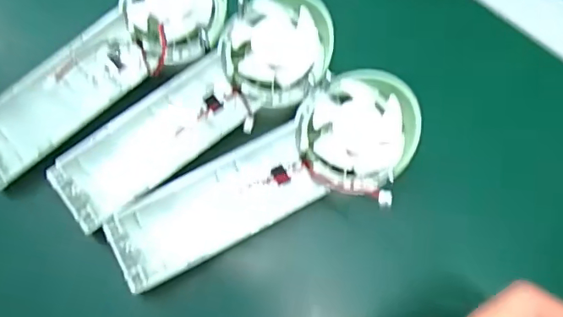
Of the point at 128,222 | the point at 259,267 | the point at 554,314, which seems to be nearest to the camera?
the point at 554,314

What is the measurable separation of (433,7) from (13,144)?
278 mm

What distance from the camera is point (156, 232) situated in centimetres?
27.1

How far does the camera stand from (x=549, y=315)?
0.229m

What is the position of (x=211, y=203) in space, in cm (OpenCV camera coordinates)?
(-3.8, 2.4, 27.6)

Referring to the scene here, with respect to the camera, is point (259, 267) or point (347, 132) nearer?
point (347, 132)

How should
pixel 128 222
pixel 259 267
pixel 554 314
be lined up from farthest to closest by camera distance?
pixel 259 267 → pixel 128 222 → pixel 554 314

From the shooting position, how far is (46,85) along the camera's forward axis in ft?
0.895

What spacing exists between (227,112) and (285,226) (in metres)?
0.077

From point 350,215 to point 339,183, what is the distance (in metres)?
0.044

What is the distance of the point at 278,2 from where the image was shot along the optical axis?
0.285 meters

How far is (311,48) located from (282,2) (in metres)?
0.031

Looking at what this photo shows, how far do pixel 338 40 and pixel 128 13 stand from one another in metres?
0.132

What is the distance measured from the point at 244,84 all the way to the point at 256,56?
0.061 ft

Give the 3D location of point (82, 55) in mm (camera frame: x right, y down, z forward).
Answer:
(-117, -61, 290)

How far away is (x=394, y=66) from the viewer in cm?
33.5

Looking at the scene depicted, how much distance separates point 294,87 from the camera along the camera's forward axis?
29.1 centimetres

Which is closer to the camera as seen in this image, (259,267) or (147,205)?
(147,205)

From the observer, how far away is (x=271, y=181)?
0.949 feet

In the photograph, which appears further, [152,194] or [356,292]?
[356,292]

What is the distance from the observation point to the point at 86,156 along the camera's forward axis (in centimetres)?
27.5

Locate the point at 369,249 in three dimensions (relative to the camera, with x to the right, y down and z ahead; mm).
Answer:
(54, 57, 324)

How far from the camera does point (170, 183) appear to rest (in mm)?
276
